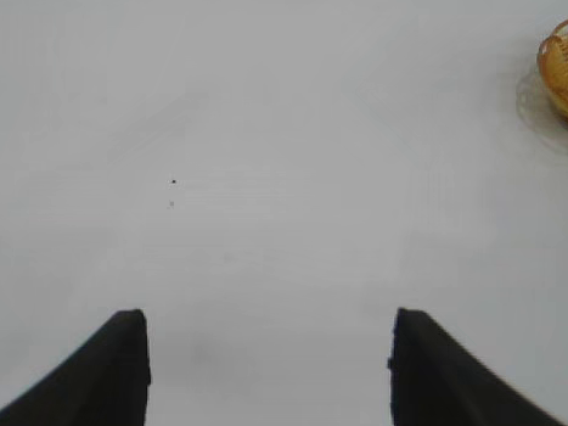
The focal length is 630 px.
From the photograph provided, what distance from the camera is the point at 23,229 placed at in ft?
1.42

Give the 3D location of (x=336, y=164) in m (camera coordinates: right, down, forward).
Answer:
(0.038, -0.035, 0.456)

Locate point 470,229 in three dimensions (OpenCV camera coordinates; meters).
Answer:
(0.122, 0.011, 0.416)

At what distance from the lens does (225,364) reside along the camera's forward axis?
0.37 meters

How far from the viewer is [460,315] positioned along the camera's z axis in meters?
0.38

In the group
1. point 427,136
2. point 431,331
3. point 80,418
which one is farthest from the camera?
point 427,136

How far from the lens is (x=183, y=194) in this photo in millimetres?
446

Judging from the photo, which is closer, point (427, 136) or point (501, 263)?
point (501, 263)

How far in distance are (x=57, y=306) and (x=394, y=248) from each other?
0.718 feet

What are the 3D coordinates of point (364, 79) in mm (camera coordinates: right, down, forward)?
(64, -107, 508)

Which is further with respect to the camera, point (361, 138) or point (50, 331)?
point (361, 138)

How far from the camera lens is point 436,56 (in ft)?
1.71

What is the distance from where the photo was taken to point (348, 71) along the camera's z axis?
515 mm

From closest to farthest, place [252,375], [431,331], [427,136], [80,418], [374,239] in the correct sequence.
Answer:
[80,418]
[431,331]
[252,375]
[374,239]
[427,136]

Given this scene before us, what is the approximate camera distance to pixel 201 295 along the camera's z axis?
0.40 metres

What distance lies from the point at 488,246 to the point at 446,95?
5.59 inches

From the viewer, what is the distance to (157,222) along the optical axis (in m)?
0.43

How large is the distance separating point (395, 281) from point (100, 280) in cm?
19.0

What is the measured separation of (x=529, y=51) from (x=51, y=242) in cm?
39.8

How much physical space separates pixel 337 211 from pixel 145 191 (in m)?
0.14

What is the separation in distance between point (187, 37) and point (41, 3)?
15.1 centimetres

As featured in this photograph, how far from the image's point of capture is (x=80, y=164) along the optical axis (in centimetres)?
46.5

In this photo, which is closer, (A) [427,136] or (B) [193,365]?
(B) [193,365]
